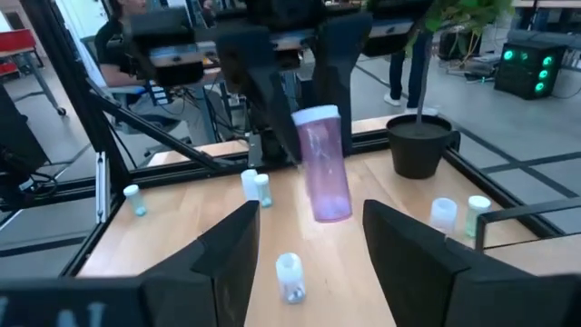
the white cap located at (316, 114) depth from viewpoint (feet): 0.5
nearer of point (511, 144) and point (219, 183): point (219, 183)
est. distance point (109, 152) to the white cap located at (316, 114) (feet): 2.1
